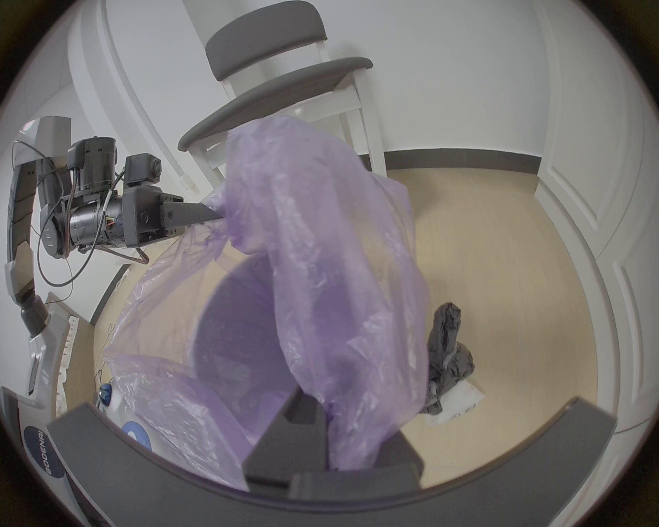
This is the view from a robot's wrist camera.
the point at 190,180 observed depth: 84.2cm
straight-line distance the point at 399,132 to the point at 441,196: 34.5cm
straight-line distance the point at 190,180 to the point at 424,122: 126.5cm
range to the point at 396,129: 61.9cm
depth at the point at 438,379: 16.7cm
